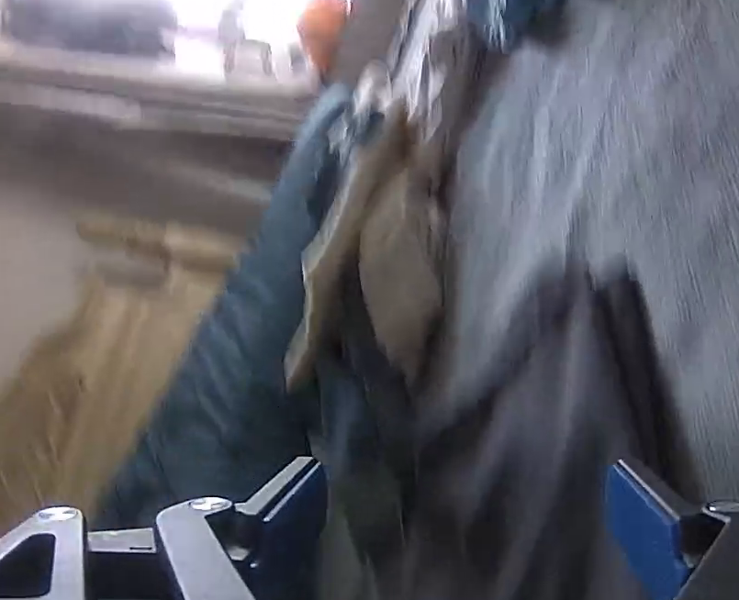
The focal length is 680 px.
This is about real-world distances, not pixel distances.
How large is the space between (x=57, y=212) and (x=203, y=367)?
3.914ft

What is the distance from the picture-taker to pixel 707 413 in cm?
17.1

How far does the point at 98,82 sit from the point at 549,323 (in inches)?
89.61

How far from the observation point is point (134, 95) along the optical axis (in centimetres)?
223.8

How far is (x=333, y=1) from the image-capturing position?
7.288ft

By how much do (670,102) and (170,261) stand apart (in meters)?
1.93

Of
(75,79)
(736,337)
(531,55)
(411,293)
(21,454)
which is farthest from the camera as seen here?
(75,79)

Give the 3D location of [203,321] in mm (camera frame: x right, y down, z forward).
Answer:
(-313, 38, 1263)

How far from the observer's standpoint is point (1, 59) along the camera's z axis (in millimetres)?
2037

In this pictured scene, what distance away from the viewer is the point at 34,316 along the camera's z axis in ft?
5.93

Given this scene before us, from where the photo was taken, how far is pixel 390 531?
0.54 metres

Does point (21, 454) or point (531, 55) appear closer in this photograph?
point (531, 55)

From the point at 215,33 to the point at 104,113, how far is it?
1.725ft

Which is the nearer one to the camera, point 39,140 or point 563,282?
point 563,282

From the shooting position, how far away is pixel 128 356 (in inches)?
68.96

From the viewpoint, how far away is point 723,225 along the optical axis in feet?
0.59

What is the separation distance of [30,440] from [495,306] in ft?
4.94

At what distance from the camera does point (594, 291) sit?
0.837ft

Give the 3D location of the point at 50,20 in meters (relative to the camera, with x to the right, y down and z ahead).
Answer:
(-1.232, -1.049, 2.246)

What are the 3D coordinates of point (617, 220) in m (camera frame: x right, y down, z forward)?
(0.095, -0.031, 0.251)

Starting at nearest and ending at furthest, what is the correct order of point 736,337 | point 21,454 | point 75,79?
point 736,337
point 21,454
point 75,79

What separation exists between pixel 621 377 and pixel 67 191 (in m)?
2.23

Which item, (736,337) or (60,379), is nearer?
(736,337)
